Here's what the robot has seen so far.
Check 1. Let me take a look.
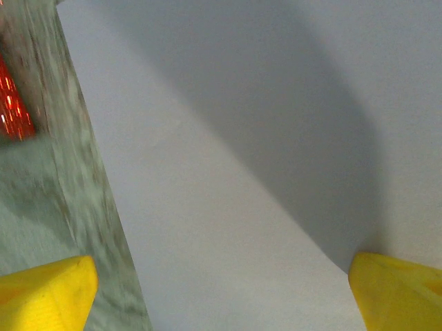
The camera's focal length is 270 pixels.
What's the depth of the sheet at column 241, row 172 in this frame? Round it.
Somewhere near 11cm.
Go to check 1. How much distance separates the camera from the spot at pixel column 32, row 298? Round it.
Maybe 6cm.
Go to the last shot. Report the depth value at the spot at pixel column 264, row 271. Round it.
About 11cm.
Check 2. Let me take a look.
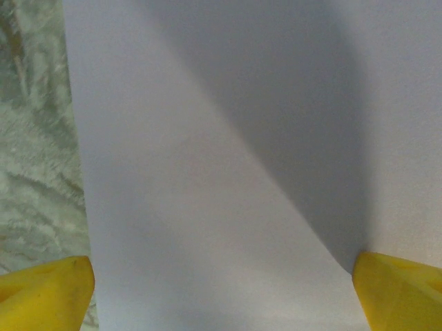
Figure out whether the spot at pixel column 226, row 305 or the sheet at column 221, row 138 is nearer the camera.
The sheet at column 221, row 138 is closer to the camera.
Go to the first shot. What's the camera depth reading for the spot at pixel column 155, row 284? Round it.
Looks like 15cm.
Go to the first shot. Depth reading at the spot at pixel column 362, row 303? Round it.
It's 9cm away.
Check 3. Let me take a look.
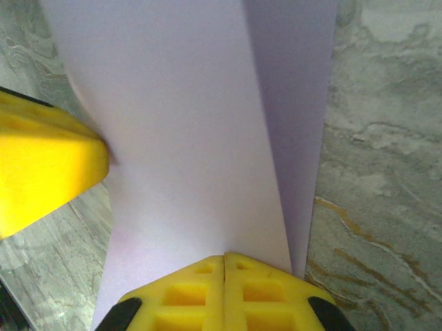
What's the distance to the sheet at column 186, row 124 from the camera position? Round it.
Around 9cm.
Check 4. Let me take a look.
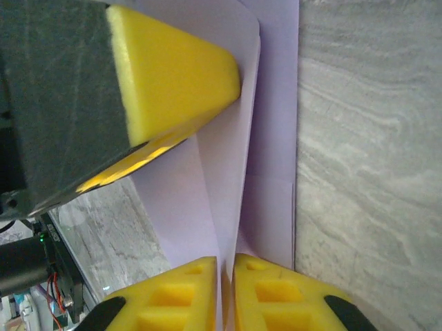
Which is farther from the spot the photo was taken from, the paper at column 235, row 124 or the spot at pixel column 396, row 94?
The paper at column 235, row 124 is the more distant one.
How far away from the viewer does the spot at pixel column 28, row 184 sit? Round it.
Depth: 7cm.
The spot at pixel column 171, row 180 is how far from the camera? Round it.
That's 13cm.
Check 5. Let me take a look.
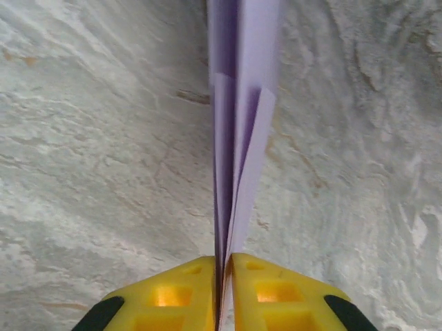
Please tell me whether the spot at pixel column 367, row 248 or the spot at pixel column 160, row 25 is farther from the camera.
My answer is the spot at pixel column 367, row 248.
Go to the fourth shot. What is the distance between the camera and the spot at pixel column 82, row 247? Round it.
It's roughly 28cm from the lens.
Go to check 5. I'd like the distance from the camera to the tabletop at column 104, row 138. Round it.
Roughly 13cm from the viewpoint.
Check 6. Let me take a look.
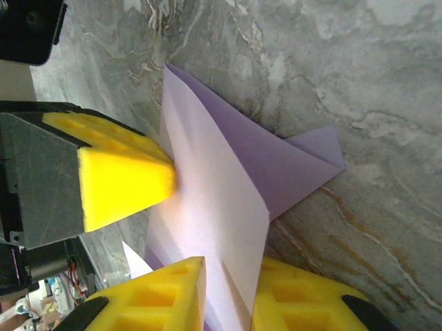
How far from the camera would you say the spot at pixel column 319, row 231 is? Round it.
Around 7cm.
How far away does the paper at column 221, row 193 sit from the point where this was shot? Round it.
It's about 10cm away.
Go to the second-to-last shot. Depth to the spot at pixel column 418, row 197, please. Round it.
Close to 23cm.
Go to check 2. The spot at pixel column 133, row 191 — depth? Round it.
The spot at pixel column 133, row 191 sits about 12cm away.
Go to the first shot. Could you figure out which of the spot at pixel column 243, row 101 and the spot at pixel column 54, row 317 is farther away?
The spot at pixel column 243, row 101 is the more distant one.
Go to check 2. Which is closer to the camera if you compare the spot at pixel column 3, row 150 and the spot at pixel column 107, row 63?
The spot at pixel column 107, row 63 is closer to the camera.
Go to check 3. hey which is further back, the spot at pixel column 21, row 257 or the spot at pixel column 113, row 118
The spot at pixel column 21, row 257 is more distant.
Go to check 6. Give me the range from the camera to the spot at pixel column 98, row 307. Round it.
That's 6cm.
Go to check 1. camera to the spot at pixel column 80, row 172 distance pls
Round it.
16cm from the camera.
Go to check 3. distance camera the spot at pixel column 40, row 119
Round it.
Its depth is about 10cm.
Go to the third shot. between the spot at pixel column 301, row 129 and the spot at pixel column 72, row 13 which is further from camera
Looks like the spot at pixel column 72, row 13.
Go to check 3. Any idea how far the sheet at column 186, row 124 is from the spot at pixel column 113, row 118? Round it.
About 5cm, straight-line.
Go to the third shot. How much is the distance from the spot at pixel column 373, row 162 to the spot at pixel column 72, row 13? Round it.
About 14cm apart.
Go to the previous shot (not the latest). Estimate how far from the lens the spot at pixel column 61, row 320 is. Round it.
It's roughly 14cm from the lens.
